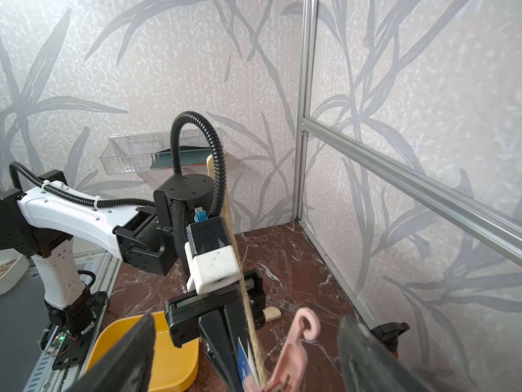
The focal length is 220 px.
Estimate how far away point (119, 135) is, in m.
0.706
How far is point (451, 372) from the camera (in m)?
0.410
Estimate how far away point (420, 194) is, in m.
0.382
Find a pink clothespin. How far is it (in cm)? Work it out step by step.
Pixel: (297, 360)
Edge pixels: (282, 348), (307, 360)
Span in pixels = sqrt((307 - 282)**2 + (360 - 348)**2) = 28 px
Actual span ~ 1.4 cm
Depth = focal length * actual span / span in pixels = 220 * 1.4 / 28 = 11.0 cm
